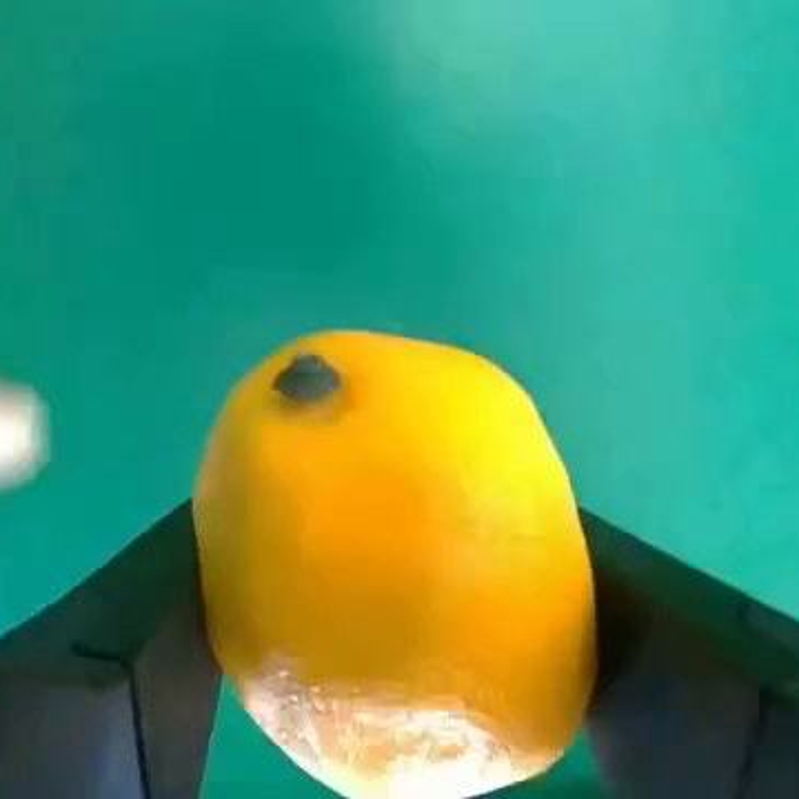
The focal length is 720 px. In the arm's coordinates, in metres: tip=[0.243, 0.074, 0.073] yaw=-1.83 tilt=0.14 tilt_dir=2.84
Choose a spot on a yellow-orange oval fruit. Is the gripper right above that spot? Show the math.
Yellow-orange oval fruit: at (389, 558)
Where the gripper would land: (402, 525)
Gap right in the picture ≈ -0.005 m
Gap up in the picture ≈ 0.022 m, after correcting for the viewing angle (in raw pixels, the point is below the landing spot)
Picture right, in the arm's axes = (cos(yaw), sin(yaw)) = (cos(-1.83), sin(-1.83)) = (-0.256, -0.967)
Picture up, in the arm's axes = (-sin(yaw), cos(yaw)) = (0.967, -0.256)
Move = gap right × picture right + gap up × picture up = -0.005 × (-0.256, -0.967) + 0.022 × (0.967, -0.256) = (0.023, -0.001) m
Goal = tip + move = (0.243, 0.074) + (0.023, -0.001) = (0.266, 0.073) m
Distance to move = √(0.023² + (-0.001)²) = 0.023 m
Lined up (within 0.02 m)? 0.023 ≥ 0.02, so no
